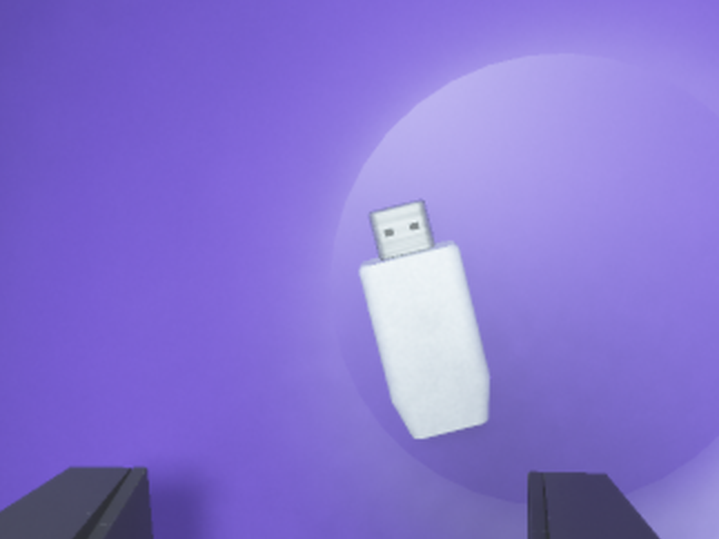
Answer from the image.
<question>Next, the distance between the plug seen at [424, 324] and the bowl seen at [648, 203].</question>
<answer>1.5 inches.</answer>
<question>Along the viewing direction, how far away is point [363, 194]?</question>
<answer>7.1 inches.</answer>
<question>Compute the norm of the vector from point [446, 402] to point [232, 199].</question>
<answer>1.6 inches.</answer>
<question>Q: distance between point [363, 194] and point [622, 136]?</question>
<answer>1.5 inches.</answer>
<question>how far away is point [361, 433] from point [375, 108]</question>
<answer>1.9 inches.</answer>
